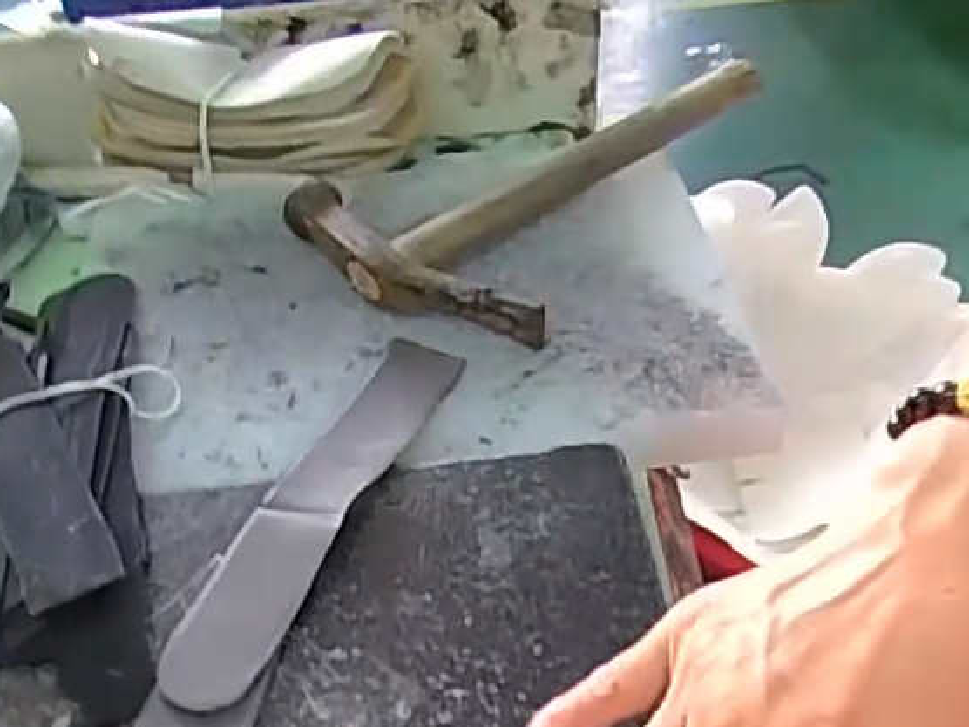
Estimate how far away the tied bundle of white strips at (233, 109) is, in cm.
54.3
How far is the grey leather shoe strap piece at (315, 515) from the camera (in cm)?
38.9
